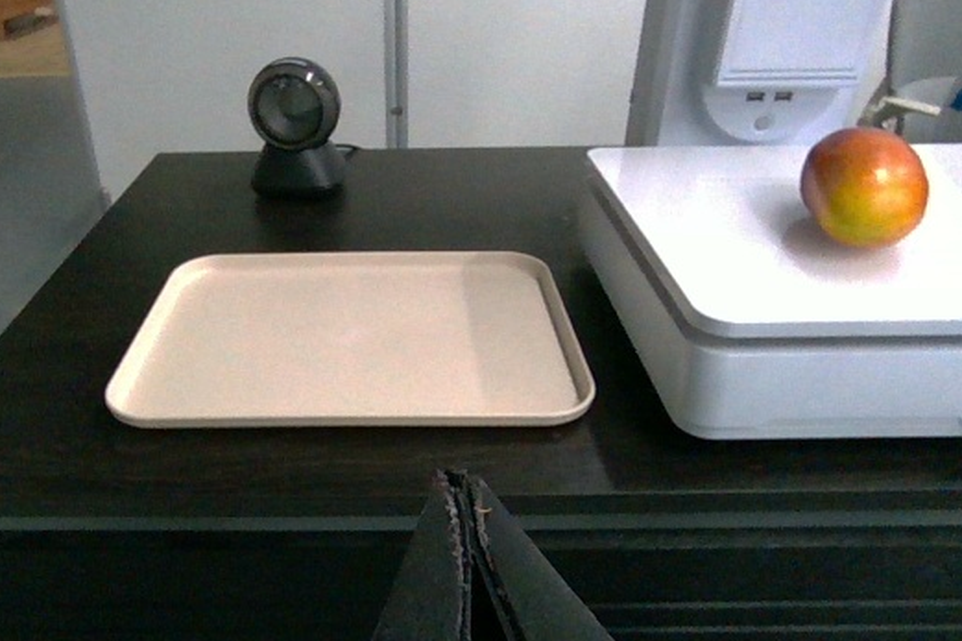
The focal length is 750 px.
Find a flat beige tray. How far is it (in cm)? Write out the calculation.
Location: (351, 335)
Endpoints: (131, 340), (576, 338)
Span in the image = sqrt((576 - 131)^2 + (340 - 338)^2) = 445 px
Physical span: about 30.3 cm
Depth = focal length * physical span / span in the image = 750 * 30.3 / 445 = 51.1 cm
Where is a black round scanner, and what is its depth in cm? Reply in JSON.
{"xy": [292, 122], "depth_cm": 73.7}
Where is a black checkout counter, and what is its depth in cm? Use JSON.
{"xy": [152, 205], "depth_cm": 75.0}
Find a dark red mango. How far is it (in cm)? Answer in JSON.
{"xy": [861, 185], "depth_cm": 41.3}
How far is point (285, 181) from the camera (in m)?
0.752
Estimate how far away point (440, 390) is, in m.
0.473
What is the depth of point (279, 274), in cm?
62.0
